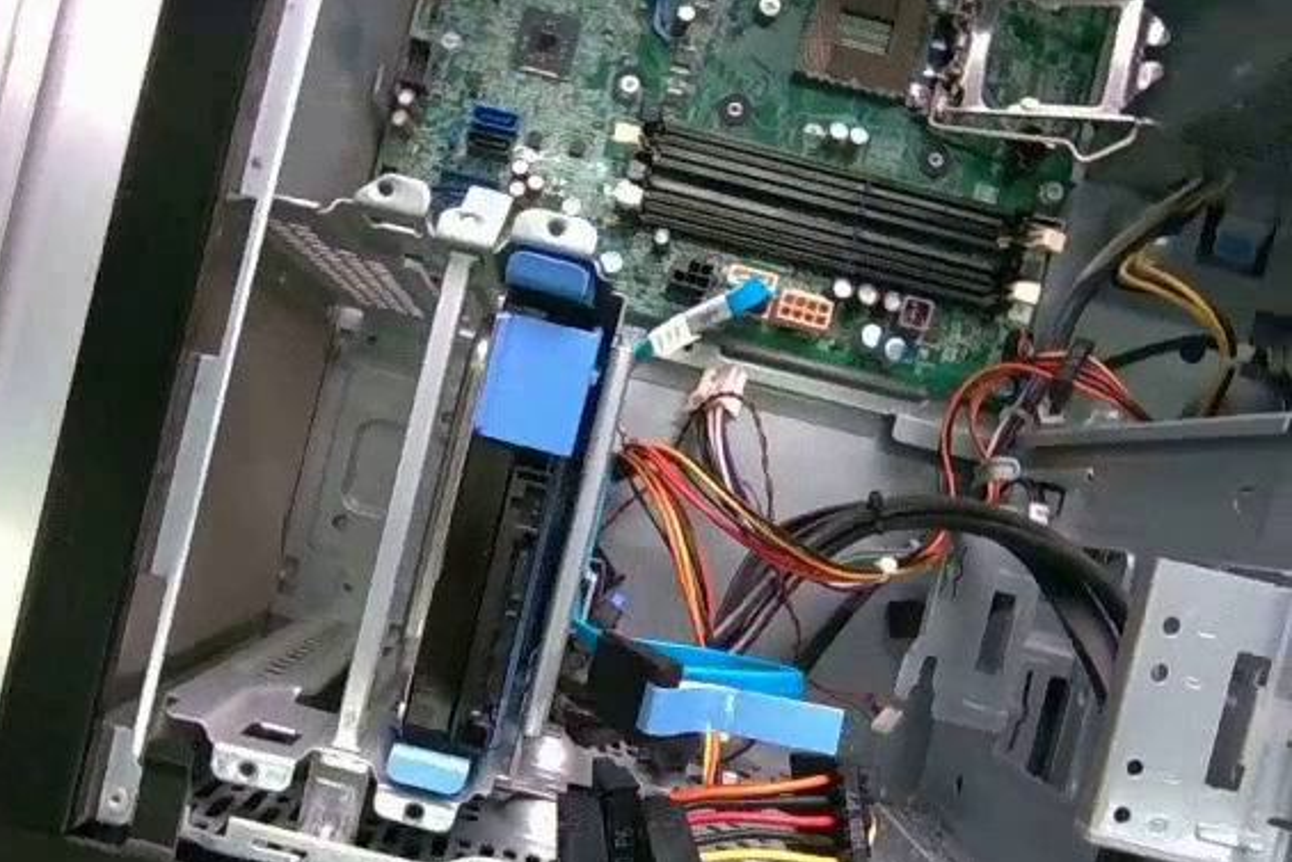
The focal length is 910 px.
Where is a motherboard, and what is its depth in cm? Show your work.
Location: (705, 90)
Edge pixels: (413, 40), (1070, 171)
Apparent size = √((1070 − 413)² + (171 − 40)²) = 670 px
Real size ≈ 24.1 cm
Distance from the camera = focal length × real size / apparent size = 910 × 24.1 / 670 = 32.7 cm
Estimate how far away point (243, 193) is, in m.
0.177
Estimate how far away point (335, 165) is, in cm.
28.9
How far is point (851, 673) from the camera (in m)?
0.345
